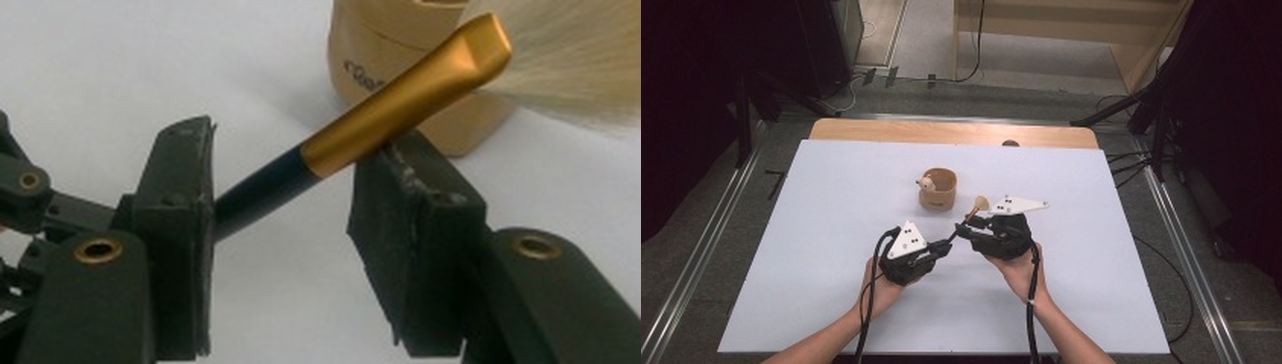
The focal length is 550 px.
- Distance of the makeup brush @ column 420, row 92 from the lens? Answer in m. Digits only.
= 0.090
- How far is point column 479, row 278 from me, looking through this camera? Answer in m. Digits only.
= 0.079
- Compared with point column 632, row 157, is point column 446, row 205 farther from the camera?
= no
